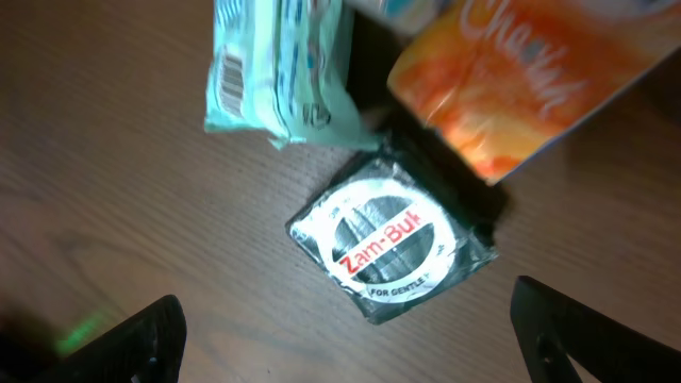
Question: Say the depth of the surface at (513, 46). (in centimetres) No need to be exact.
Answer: It's 9 centimetres away.

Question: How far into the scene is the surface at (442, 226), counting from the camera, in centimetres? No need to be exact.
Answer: Looks like 13 centimetres.

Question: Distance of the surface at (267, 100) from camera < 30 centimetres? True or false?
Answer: True

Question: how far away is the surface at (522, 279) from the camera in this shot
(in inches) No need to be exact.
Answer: It's roughly 4 inches from the lens.

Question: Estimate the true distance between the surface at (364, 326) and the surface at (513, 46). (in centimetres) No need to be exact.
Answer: Roughly 15 centimetres in a straight line.

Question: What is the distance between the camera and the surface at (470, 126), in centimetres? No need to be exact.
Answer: 11 centimetres or so.

